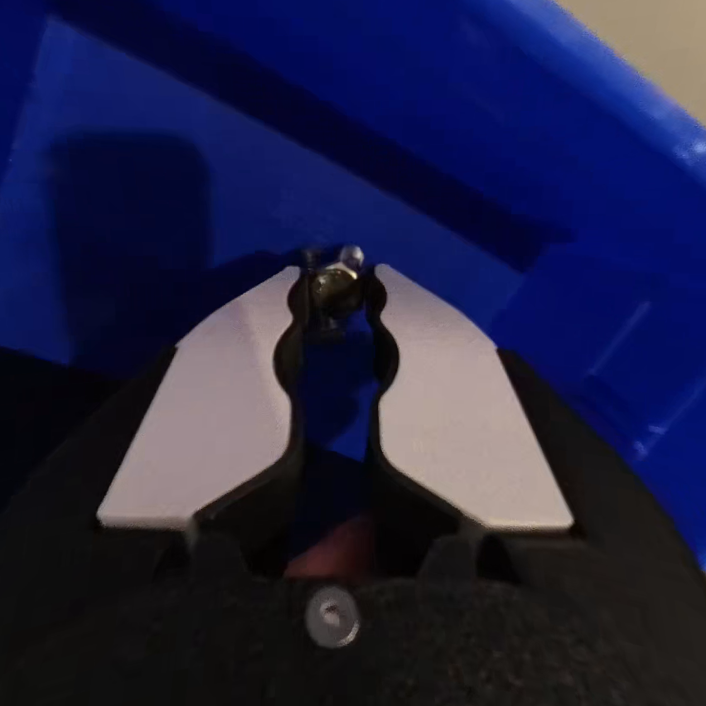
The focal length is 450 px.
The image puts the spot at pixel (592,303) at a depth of 15.8 centimeters.
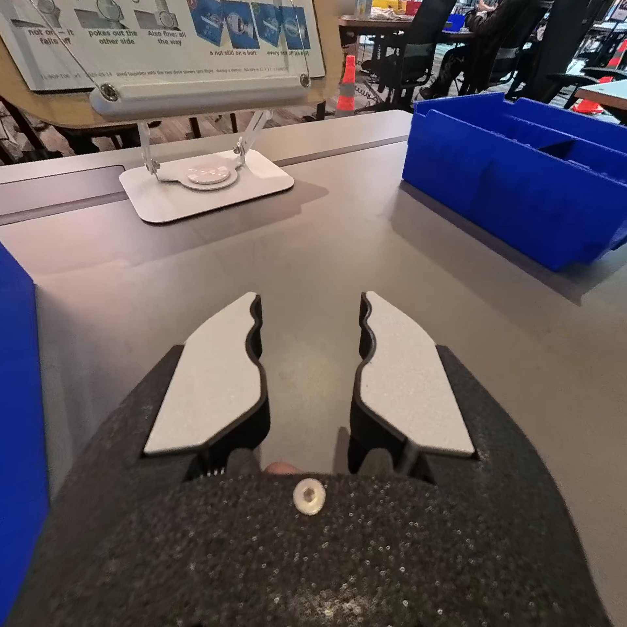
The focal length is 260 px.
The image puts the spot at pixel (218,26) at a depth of 25.2 centimeters.
